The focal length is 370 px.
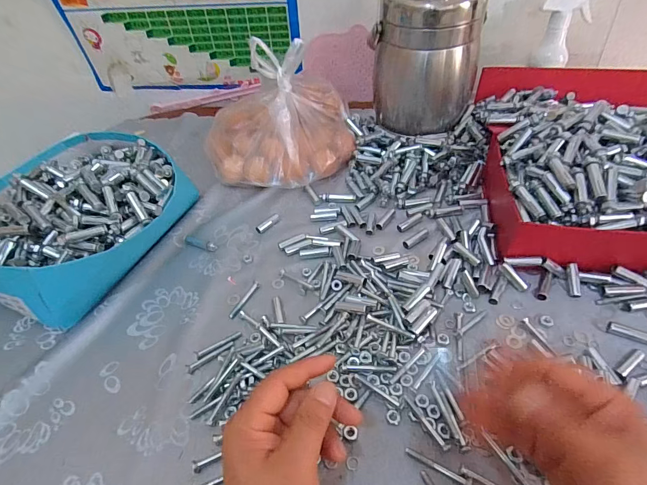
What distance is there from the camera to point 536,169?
447 millimetres

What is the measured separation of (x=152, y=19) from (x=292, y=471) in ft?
2.679

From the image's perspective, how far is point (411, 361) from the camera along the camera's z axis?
0.371 m

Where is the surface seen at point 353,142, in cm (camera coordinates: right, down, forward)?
(4.9, -16.4, 62.0)

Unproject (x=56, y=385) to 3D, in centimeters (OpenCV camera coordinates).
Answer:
(-29.3, 15.7, 38.9)

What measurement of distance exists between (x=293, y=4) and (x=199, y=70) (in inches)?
9.37

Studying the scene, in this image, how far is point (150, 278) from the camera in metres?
0.492

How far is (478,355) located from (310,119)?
0.420m

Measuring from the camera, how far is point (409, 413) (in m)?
0.341

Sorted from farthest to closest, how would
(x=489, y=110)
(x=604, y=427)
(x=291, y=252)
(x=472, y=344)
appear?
(x=489, y=110), (x=291, y=252), (x=472, y=344), (x=604, y=427)

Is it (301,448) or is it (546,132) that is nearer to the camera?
(301,448)

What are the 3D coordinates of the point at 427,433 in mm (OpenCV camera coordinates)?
(96, 177, 331)

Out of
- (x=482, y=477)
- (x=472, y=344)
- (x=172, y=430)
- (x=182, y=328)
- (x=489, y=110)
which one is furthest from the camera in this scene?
(x=489, y=110)

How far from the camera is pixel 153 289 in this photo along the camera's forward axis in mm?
478

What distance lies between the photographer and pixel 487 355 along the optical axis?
0.373m

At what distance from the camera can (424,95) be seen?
1.972 ft

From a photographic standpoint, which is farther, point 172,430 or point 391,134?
point 391,134

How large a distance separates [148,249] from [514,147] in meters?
0.515

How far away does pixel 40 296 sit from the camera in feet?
1.355

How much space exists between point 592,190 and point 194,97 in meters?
0.766

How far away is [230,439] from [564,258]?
412mm

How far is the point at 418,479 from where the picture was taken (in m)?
0.303

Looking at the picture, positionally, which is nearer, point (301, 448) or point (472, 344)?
point (301, 448)
